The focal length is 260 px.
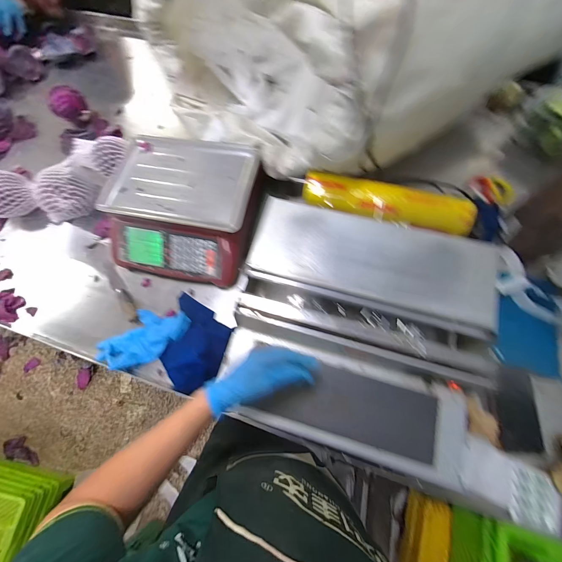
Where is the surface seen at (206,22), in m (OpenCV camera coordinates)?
(-0.223, -0.771, 0.766)

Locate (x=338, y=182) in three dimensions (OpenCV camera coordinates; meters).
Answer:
(0.135, -0.230, 0.600)

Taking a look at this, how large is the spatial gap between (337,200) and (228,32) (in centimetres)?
63.6

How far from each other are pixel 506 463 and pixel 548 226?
0.477 metres

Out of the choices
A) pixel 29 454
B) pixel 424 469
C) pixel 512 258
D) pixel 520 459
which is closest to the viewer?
pixel 424 469

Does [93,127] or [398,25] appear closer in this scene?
[398,25]

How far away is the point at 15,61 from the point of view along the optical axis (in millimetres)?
903

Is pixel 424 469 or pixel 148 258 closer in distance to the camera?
pixel 424 469

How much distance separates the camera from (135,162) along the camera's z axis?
0.619 meters

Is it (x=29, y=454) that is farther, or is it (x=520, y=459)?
(x=29, y=454)

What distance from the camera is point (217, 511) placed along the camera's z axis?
0.776 feet

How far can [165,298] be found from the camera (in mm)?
633

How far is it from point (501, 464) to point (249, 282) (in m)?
0.640

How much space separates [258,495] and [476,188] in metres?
0.812

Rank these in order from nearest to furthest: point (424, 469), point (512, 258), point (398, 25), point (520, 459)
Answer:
1. point (398, 25)
2. point (424, 469)
3. point (520, 459)
4. point (512, 258)

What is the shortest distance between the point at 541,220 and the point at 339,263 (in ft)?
1.351

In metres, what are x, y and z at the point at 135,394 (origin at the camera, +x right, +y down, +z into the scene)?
(-0.751, 0.587, 1.329)

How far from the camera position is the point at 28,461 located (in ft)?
4.055

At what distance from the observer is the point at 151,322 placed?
61.0 centimetres

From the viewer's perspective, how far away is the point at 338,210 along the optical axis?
571 millimetres

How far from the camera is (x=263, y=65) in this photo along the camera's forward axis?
74.3cm

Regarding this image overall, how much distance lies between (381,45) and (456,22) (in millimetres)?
196

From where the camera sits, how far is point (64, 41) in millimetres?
942
